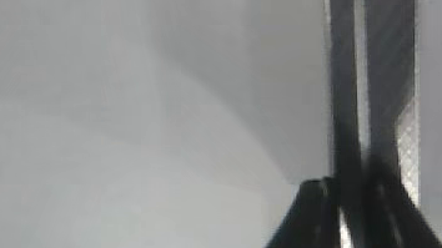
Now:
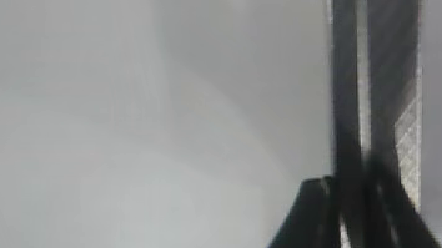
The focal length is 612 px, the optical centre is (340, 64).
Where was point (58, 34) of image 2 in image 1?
[60, 54]
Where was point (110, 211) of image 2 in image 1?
[107, 228]
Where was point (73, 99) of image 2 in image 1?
[73, 117]
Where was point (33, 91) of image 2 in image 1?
[34, 109]
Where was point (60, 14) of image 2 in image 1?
[63, 34]
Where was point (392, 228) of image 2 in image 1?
on the gripper
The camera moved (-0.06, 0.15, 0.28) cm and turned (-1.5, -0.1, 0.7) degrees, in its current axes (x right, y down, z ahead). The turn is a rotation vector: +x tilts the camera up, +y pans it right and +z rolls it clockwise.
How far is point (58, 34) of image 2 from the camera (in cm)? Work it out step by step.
Match in image 1: (60, 54)
Lens distortion: small
With the camera's turn undone = (60, 54) rotated by (1.5, 0.1, -0.7) degrees = (61, 41)
Shift in y = 41 - 34 = 7 px, too small to triangulate
Depth by eye ≈ 12.9 cm
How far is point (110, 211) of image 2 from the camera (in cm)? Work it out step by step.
Match in image 1: (107, 228)
Lens distortion: small
With the camera's turn undone = (107, 228) rotated by (1.5, 0.1, -0.7) degrees = (112, 214)
Shift in y = 214 - 211 = 3 px, too small to triangulate
Depth by eye ≈ 14.6 cm
